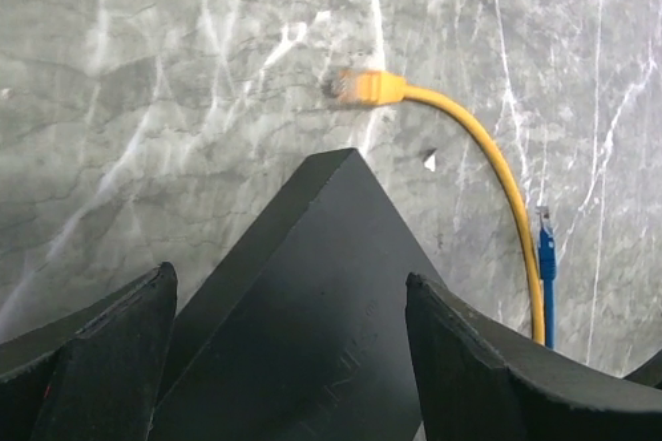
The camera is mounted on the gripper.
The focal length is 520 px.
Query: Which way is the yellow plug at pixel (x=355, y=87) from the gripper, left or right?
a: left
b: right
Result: b
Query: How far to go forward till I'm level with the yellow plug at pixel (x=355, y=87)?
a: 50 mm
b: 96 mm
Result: b
